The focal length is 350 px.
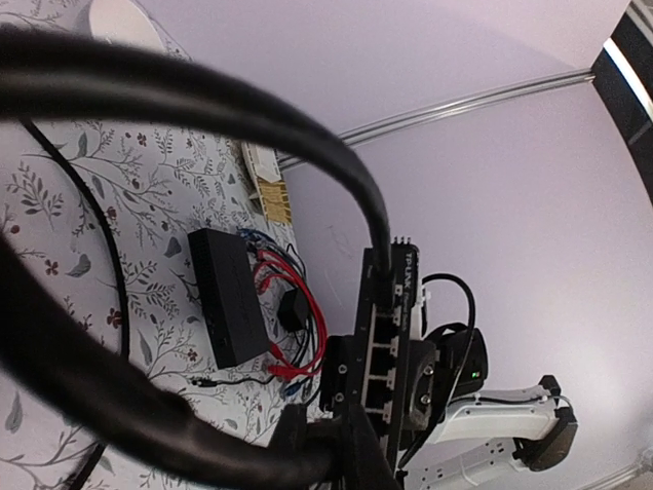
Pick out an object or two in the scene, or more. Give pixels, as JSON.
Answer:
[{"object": "cable", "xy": [336, 163]}, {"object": "plug", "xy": [380, 272]}]

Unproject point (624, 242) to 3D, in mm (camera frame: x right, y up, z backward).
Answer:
(746, 2, -656)

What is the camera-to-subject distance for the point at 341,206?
85.8 cm

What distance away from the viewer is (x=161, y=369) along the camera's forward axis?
275 millimetres

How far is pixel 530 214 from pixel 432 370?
0.674m

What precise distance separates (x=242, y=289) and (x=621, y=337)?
0.855 metres

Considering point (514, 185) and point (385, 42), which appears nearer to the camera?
point (385, 42)

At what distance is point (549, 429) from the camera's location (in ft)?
1.123

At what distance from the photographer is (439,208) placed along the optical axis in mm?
796

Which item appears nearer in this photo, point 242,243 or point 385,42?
point 242,243

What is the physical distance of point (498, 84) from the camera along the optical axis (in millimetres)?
769

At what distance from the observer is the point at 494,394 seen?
36.6 centimetres

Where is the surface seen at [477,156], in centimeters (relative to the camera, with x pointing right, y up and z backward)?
(37.6, 21.8, -79.5)

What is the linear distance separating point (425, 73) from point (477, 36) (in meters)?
0.148

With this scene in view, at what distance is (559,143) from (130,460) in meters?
1.020

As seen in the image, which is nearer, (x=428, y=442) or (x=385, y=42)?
(x=428, y=442)

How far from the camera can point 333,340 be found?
0.801 ft

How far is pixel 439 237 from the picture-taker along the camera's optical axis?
784 millimetres
